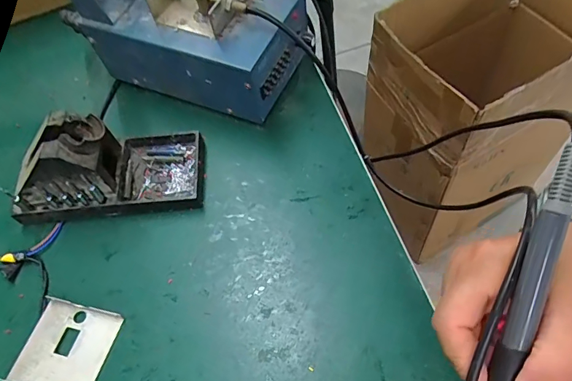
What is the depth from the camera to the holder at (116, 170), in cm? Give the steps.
Edge pixels: (20, 170), (205, 170)
True size across the line of sight: about 16.0 cm
Size in pixels = 205 - 20 = 185 px
Focal length: about 410 px
Distance = focal length * true size / size in pixels = 410 * 16.0 / 185 = 35.5 cm
